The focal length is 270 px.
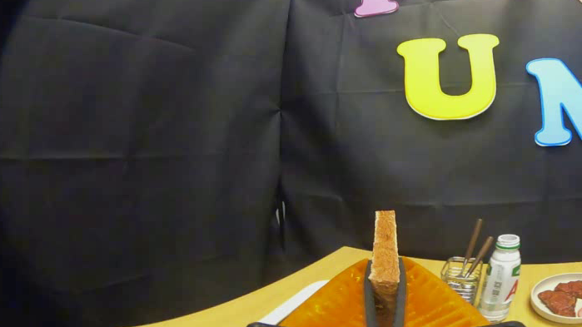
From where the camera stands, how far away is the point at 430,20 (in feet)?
2.26

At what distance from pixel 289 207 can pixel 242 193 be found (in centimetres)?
20.2

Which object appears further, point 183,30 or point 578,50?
point 183,30

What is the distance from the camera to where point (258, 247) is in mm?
976

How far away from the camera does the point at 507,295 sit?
0.938 ft

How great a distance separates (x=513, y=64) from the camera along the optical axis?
0.53 meters

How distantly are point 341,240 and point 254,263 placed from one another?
34.8 cm

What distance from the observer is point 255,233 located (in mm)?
967

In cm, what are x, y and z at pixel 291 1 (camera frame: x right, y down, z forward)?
(-6.5, -79.1, 99.4)

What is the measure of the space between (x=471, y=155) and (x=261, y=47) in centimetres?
83.7

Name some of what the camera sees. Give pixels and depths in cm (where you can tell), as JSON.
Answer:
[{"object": "white bottle", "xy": [502, 279], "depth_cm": 29.2}, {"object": "orange ribbed tray", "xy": [342, 304]}]

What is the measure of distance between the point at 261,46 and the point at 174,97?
0.40 metres

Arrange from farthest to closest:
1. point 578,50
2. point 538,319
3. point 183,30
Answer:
1. point 183,30
2. point 578,50
3. point 538,319

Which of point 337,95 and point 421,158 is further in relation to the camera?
point 337,95

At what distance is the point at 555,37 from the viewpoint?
1.372 feet

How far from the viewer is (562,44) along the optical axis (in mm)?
407

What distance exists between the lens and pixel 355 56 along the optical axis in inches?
33.39

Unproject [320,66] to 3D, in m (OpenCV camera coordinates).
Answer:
(0.086, -0.393, 0.919)
